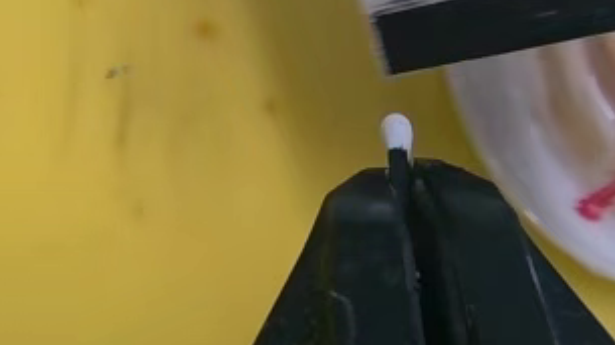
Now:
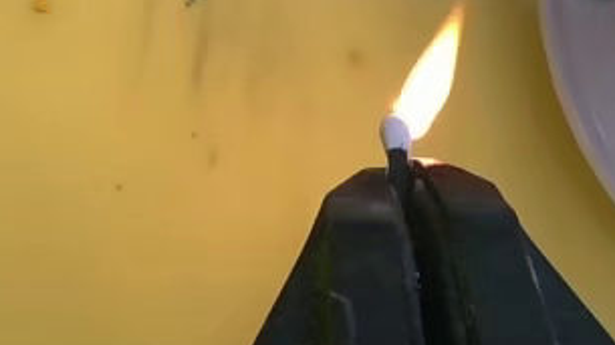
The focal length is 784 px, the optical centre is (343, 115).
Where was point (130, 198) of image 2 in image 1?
[66, 257]
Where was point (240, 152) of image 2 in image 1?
[166, 205]
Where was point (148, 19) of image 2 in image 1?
[73, 94]
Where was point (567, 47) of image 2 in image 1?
[467, 79]
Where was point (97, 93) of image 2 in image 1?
[30, 165]
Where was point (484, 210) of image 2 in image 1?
on the gripper
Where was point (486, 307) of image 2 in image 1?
on the gripper
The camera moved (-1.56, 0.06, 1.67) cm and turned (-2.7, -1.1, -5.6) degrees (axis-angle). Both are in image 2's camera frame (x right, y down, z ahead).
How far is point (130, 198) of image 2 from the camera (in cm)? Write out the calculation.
Match in image 1: (66, 257)
Lens distortion: small
Without the rotation = (66, 257) rotated by (2.7, 1.1, 5.6) degrees = (74, 192)
Shift in x = 74 - 130 = -56 px
Pixels from centre = 74 - 343 = -269 px
Depth = (focal length * move right - pixels from centre * move ahead) / shift = (784 * (-1.56) - (-269) * 1.67) / (-56) = (-1223.04 - (-449.23)) / (-56) = -773.81 / (-56) = 13.8 cm
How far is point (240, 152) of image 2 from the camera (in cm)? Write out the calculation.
Match in image 1: (166, 205)
Lens distortion: small
Without the rotation = (166, 205) rotated by (2.7, 1.1, 5.6) degrees = (176, 151)
Shift in x = 176 - 240 = -64 px
Pixels from centre = 176 - 343 = -167 px
Depth = (focal length * move right - pixels from centre * move ahead) / shift = (784 * (-1.56) - (-167) * 1.67) / (-64) = (-1223.04 - (-278.89)) / (-64) = -944.15 / (-64) = 14.8 cm
